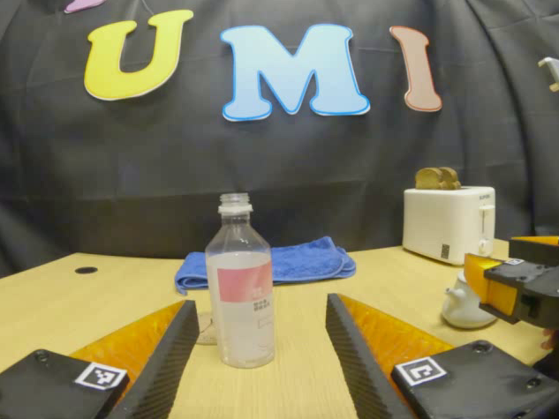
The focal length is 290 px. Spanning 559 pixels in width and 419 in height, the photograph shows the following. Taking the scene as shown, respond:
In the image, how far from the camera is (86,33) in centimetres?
59.6

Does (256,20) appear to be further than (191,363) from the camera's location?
Yes

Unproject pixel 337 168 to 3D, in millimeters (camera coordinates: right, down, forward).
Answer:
(150, -115, 704)

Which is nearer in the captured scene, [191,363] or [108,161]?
[191,363]

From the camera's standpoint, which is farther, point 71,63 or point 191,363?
point 71,63

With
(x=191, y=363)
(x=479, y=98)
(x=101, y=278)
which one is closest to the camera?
(x=191, y=363)

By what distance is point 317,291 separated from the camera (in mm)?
496

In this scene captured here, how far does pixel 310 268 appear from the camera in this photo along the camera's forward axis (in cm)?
56.6

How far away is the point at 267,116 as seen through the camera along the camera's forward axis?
2.220 feet

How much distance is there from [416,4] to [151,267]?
4.291 ft

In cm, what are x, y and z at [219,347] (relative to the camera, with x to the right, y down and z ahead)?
(-6.2, 17.6, 27.5)

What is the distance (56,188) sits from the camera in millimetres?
641

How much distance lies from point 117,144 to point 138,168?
10.2cm

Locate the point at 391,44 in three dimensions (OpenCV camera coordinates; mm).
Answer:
(366, -561, 683)

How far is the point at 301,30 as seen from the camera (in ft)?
2.168

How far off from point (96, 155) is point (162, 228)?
30.1 cm

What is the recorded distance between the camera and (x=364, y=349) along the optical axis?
0.096m

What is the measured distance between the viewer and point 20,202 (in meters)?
0.627

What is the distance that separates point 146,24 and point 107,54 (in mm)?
164

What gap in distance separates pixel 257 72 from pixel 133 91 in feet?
1.146

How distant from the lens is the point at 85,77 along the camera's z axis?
613 millimetres

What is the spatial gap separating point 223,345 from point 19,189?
87.6cm

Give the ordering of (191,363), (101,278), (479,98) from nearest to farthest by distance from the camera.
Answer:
(191,363), (101,278), (479,98)
